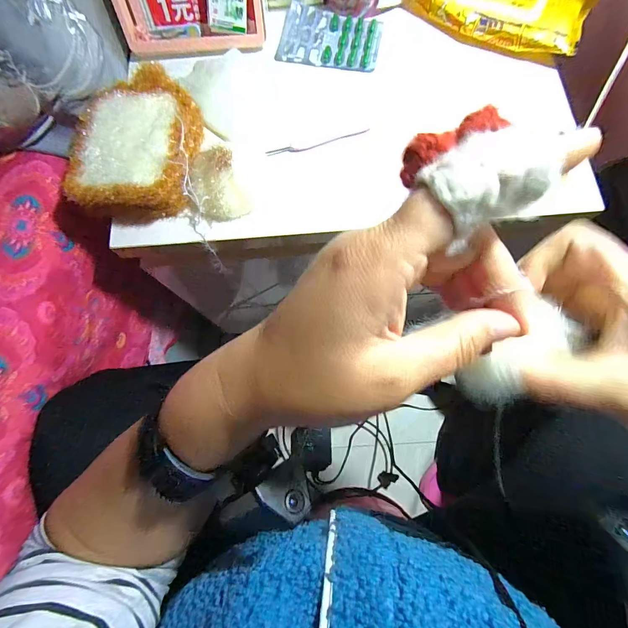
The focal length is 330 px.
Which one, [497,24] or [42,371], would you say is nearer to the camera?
[42,371]

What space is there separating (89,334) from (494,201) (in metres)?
0.449

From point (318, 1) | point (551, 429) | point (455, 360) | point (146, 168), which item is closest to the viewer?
point (455, 360)

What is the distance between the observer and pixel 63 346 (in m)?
0.364

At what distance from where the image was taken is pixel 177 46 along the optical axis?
402 millimetres

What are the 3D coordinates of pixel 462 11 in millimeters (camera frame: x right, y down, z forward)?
(170, -347, 380)

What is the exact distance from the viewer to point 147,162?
1.051 ft

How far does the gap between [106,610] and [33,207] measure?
376 mm

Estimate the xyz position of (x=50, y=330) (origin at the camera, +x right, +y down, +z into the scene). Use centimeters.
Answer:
(-27.7, 1.8, 34.8)

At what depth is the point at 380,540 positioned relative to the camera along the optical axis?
0.687 ft

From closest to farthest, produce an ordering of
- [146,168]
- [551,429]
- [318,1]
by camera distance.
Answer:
[146,168] < [551,429] < [318,1]

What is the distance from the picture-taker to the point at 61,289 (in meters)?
0.364

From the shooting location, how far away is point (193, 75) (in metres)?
0.401

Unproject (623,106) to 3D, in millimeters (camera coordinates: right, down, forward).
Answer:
(348, -233, 373)

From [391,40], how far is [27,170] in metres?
0.444

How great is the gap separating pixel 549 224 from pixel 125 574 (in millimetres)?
507

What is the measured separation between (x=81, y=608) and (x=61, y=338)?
0.265m

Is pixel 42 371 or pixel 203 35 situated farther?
pixel 203 35

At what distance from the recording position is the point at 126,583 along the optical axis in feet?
0.691

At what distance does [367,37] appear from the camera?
0.405m

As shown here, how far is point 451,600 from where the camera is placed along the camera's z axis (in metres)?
0.184
